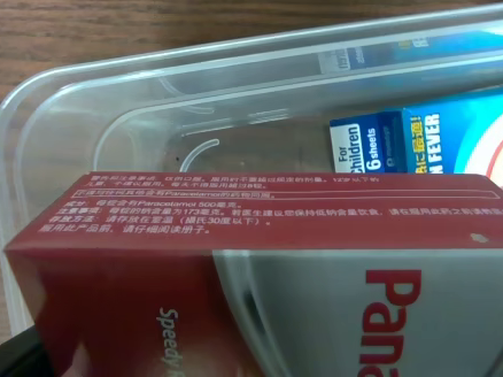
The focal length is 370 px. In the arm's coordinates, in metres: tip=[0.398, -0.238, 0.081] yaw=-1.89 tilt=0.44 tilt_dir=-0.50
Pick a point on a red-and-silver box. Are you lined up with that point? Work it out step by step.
Red-and-silver box: pixel (286, 285)
Going straight down, the gripper lands at: (273, 303)
Error right in the image ≈ 0.000 m
Error up in the image ≈ 0.017 m
Image right, in the arm's axes = (cos(yaw), sin(yaw)) = (cos(-1.89), sin(-1.89)) = (-0.314, -0.949)
Image up, in the arm's axes = (-sin(yaw), cos(yaw)) = (0.949, -0.314)
Move = error right × image right + error up × image up = 0.000 × (-0.314, -0.949) + 0.017 × (0.949, -0.314) = (0.016, -0.005) m
Target = tip + move = (0.398, -0.238) + (0.016, -0.005) = (0.414, -0.243) m
Length of the move = √(0.016² + (-0.005)²) = 0.017 m
Lined up (within 0.02 m)? 0.017 < 0.02, so yes
